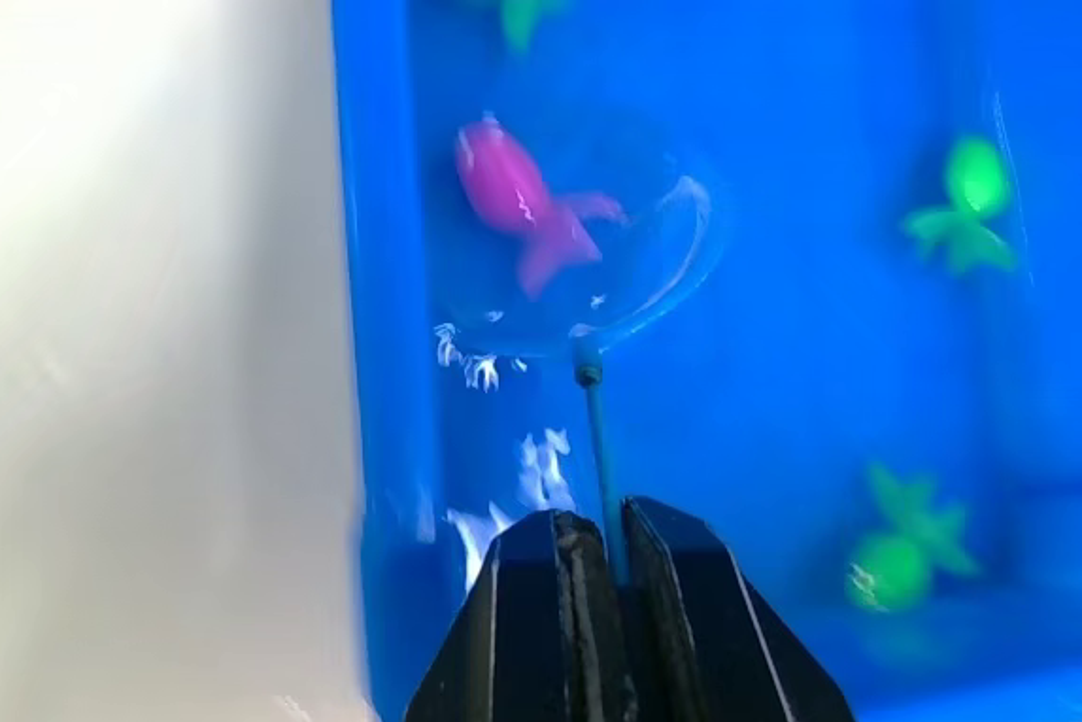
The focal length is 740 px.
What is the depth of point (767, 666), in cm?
6.3
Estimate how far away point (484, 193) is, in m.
0.149
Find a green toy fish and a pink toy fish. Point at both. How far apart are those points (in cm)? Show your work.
Green toy fish: pixel (977, 174), depth: about 19.3 cm
Pink toy fish: pixel (510, 197), depth: about 14.9 cm
Offset across the image: about 12.3 cm
Depth offset = 19.3 - 14.9 = 4.4 cm
Straight-line distance = sqrt(offset across the image^2 + depth offset^2) = sqrt(12.3^2 + 4.4^2) = 13.1 cm
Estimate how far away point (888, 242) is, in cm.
19.3
